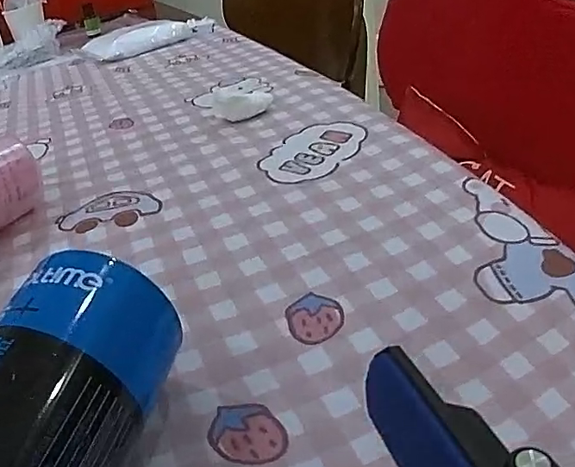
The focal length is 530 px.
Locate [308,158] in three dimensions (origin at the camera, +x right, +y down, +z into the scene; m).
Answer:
(0.015, -0.051, 0.367)

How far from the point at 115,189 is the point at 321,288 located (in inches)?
6.97

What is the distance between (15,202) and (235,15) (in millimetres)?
755

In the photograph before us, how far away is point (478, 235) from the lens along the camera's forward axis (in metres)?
0.279

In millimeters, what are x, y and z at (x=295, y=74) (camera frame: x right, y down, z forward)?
(12, -155, 512)

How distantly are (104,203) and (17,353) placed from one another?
0.702ft

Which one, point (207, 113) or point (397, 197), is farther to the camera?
point (207, 113)

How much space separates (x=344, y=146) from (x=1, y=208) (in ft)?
0.779

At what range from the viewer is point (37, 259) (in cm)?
29.0

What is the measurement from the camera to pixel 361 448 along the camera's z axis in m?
0.182

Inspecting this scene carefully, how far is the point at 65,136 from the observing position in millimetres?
451

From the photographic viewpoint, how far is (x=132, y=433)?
0.518ft

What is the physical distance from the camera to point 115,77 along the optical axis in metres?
0.592

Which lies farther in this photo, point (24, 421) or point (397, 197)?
point (397, 197)

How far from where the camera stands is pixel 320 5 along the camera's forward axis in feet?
2.377

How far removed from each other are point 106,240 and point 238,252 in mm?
82

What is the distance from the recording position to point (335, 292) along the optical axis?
0.253 m

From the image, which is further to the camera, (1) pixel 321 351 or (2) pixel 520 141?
(2) pixel 520 141

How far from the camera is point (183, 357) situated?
225 mm

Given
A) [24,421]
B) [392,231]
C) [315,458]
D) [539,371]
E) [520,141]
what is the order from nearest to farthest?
[24,421] < [315,458] < [539,371] < [392,231] < [520,141]

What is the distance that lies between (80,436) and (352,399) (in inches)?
4.20

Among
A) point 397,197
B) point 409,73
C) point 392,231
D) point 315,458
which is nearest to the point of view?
point 315,458

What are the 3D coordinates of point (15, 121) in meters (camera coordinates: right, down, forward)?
(-0.286, -0.121, 0.505)
